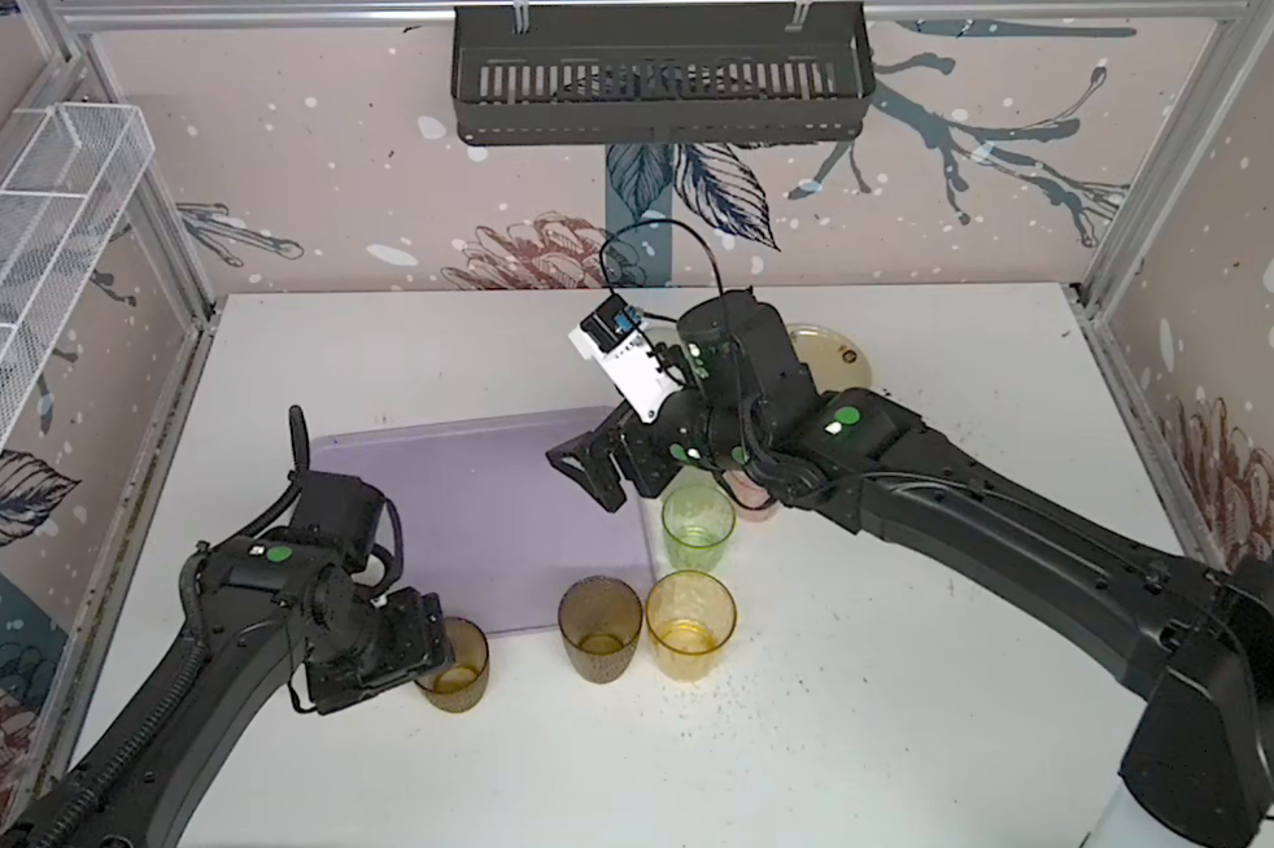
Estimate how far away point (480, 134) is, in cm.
92.6
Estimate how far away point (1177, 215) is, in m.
1.12
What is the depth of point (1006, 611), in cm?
53.4
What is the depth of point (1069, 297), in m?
1.24
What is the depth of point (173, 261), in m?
1.19
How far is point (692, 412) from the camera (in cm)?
68.3
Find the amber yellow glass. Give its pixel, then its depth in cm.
(690, 616), 93.0 cm
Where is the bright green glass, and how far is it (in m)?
(696, 523), 0.989 m
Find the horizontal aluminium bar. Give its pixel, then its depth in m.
(444, 1), 0.932 m
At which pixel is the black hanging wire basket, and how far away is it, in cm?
(658, 79), 105.9 cm
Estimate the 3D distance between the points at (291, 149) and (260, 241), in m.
0.16
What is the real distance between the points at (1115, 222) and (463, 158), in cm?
81.7
